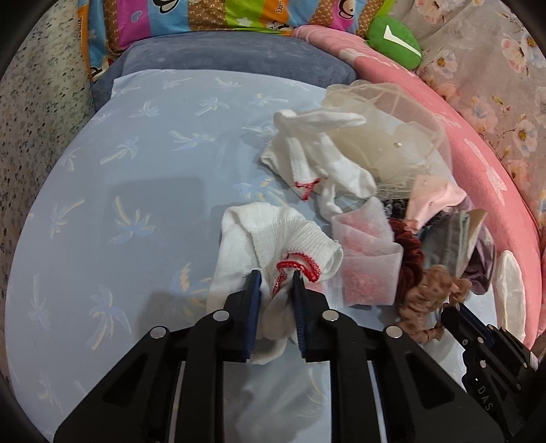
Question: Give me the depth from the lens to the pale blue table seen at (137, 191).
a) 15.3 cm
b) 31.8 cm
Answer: a

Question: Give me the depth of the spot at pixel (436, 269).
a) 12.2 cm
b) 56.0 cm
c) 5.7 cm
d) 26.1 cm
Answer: a

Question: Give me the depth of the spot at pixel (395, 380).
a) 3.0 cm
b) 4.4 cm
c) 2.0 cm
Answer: b

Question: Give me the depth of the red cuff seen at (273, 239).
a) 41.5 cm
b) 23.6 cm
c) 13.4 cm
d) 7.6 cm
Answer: c

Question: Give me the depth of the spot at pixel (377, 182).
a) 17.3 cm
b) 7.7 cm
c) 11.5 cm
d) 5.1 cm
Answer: a

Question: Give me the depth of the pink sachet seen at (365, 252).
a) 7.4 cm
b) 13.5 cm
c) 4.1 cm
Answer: b

